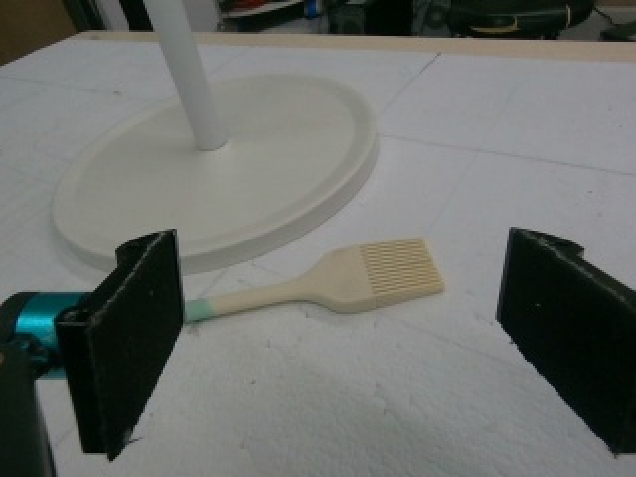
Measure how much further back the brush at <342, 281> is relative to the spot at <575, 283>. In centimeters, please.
Roughly 10.8 centimetres
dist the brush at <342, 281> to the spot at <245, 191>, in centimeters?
Roughly 7.8 centimetres
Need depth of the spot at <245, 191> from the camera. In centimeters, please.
Roughly 22.8 centimetres
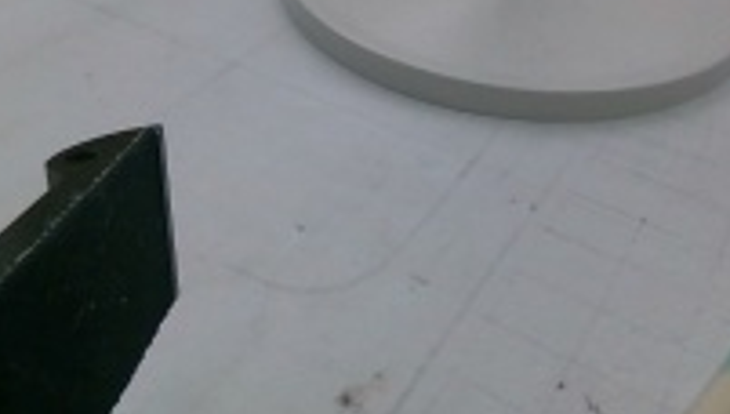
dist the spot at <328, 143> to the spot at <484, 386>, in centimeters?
Roughly 10.2 centimetres
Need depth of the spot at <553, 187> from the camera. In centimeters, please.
Roughly 25.0 centimetres
